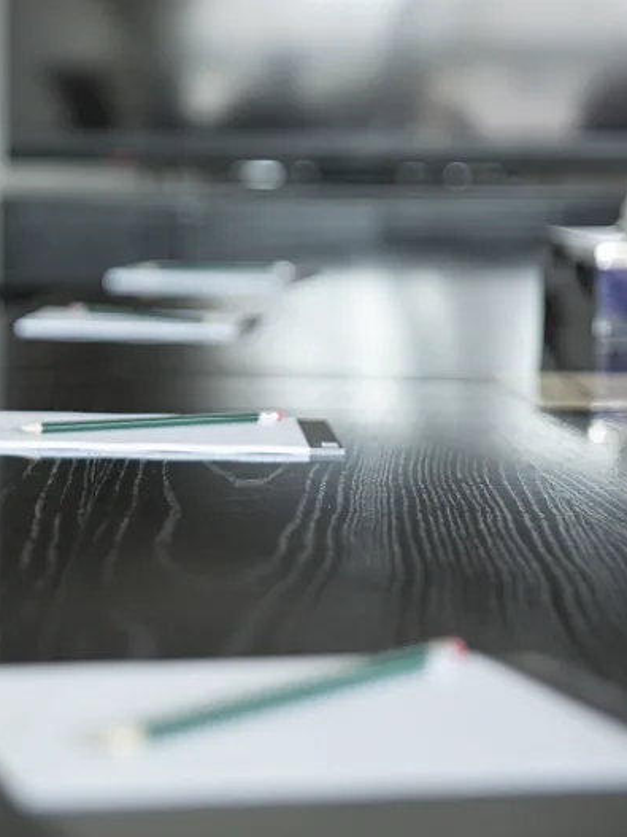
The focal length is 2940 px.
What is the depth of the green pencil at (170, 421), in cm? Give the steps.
Edge pixels: (21, 428), (285, 416)
Physical size across the line of sight ≈ 16.3 cm
Size in pixels = √((285 - 21)² + (428 - 416)²) = 264 px
Depth = focal length × physical size / size in pixels = 2940 × 16.3 / 264 = 181.5 cm
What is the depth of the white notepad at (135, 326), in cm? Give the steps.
Edge pixels: (15, 321), (253, 326)
Physical size across the line of sight ≈ 19.4 cm
Size in pixels = √((253 - 15)² + (326 - 321)²) = 238 px
Depth = focal length × physical size / size in pixels = 2940 × 19.4 / 238 = 239.6 cm
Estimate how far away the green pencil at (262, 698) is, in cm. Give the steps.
Edge pixels: (105, 744), (463, 643)
Physical size across the line of sight ≈ 14.1 cm
Size in pixels = √((463 - 105)² + (744 - 643)²) = 372 px
Depth = focal length × physical size / size in pixels = 2940 × 14.1 / 372 = 111.4 cm
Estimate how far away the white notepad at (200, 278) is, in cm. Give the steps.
Edge pixels: (102, 283), (294, 279)
Physical size across the line of sight ≈ 18.9 cm
Size in pixels = √((294 - 102)² + (283 - 279)²) = 192 px
Depth = focal length × physical size / size in pixels = 2940 × 18.9 / 192 = 289.4 cm
